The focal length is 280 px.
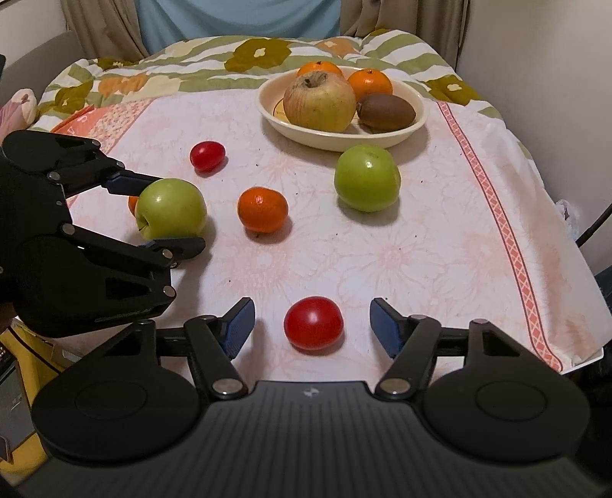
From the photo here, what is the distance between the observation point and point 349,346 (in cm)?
16.5

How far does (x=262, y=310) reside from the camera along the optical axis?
18.0cm

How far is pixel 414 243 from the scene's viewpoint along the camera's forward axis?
212mm

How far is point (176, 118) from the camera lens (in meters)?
0.336

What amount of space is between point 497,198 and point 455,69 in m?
1.385

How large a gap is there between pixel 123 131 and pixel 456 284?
1.460ft

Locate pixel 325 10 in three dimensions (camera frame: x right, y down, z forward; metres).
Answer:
(0.082, -1.199, 1.151)

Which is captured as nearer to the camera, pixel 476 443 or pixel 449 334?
pixel 476 443

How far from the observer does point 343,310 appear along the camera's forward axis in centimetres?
18.0

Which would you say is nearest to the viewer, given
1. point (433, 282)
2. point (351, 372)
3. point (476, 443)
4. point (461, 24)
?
point (476, 443)

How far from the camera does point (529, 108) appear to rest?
0.715m

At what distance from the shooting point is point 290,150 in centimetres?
28.1

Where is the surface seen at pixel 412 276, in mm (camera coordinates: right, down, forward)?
(74, 27, 195)

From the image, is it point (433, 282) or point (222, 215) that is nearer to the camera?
point (433, 282)

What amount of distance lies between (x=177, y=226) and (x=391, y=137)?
7.66 inches

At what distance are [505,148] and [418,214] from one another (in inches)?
6.38

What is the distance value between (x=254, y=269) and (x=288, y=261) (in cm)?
2.5

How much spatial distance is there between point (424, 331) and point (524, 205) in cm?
22.6

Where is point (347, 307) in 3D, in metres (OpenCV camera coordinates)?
(0.025, 0.045, 0.181)

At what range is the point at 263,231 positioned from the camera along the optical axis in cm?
20.5

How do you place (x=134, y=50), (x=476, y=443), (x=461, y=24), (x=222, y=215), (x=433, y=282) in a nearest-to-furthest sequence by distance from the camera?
1. (x=476, y=443)
2. (x=433, y=282)
3. (x=222, y=215)
4. (x=461, y=24)
5. (x=134, y=50)

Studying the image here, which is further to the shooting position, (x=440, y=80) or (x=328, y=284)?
(x=440, y=80)

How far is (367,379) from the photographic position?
0.498 ft
